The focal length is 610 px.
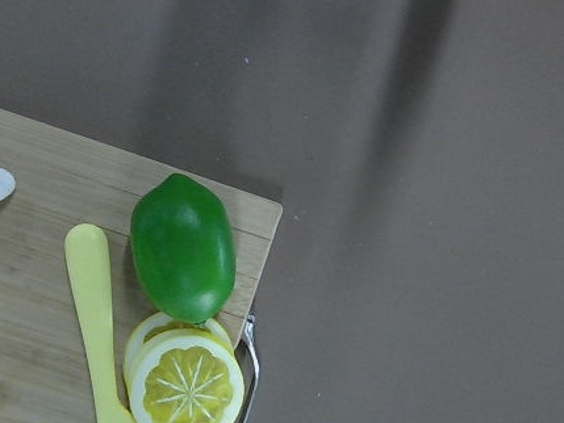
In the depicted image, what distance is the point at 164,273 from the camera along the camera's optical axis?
27.7cm

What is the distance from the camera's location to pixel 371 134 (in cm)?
34.6

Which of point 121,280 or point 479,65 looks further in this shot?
point 479,65

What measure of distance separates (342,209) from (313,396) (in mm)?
107

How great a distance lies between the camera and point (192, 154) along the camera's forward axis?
1.104 ft

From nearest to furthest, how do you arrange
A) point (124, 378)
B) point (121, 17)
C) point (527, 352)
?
point (124, 378)
point (121, 17)
point (527, 352)

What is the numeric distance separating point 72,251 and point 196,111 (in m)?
0.10

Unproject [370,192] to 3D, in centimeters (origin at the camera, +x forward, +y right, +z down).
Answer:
(34.6, 5.0, -1.1)

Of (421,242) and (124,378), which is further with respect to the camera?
(421,242)

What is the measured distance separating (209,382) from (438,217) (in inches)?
6.21

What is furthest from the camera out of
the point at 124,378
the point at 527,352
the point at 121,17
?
the point at 527,352

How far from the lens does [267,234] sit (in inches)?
12.82

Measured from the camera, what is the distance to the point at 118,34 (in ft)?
1.09

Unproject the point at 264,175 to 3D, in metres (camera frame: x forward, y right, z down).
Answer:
(0.340, -0.010, -0.020)

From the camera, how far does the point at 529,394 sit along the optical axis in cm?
35.5

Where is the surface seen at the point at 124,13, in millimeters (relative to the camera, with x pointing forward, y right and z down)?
(333, -86, -108)

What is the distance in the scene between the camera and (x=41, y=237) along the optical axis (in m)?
0.31

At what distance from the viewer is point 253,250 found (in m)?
0.32

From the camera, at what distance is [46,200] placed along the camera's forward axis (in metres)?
0.31

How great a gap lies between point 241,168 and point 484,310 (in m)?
0.16

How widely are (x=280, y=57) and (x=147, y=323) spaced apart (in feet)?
0.53

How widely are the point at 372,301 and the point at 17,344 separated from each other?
19.4 cm
